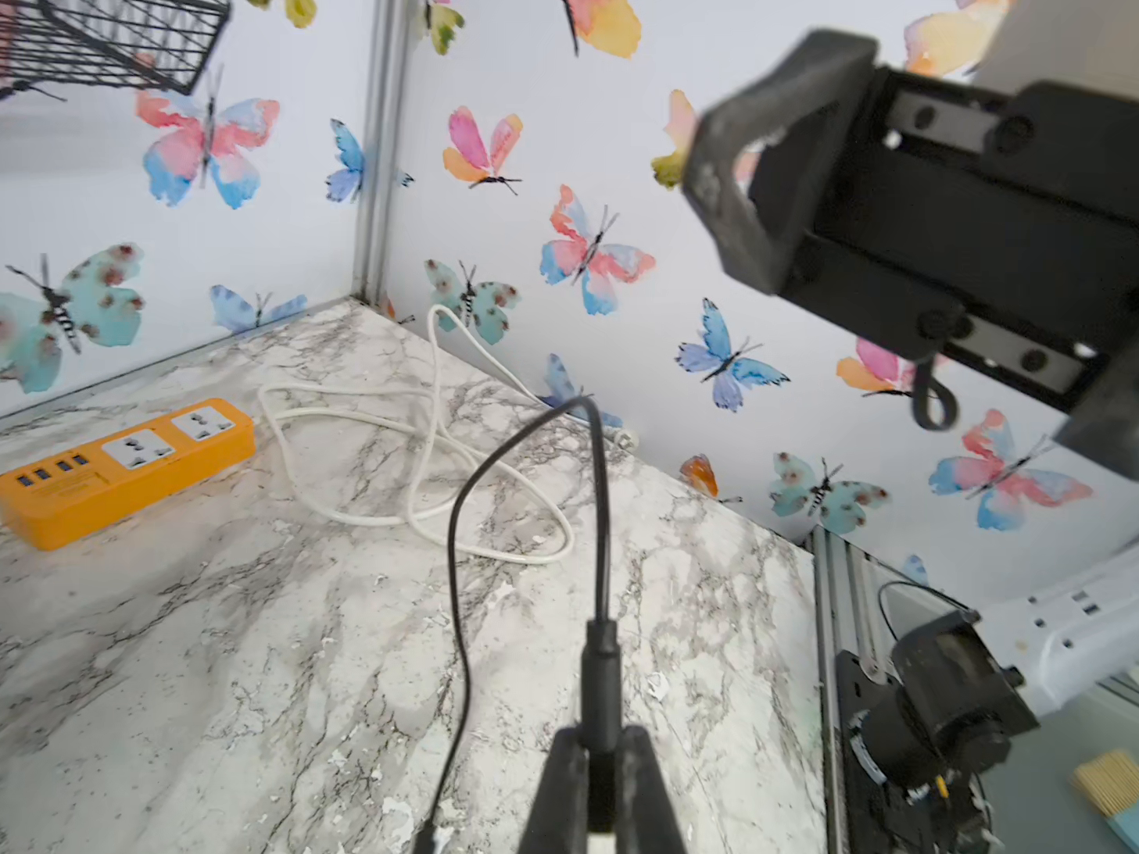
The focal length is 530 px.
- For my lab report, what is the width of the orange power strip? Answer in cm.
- 5.8 cm.
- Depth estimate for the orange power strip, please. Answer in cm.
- 36.3 cm.
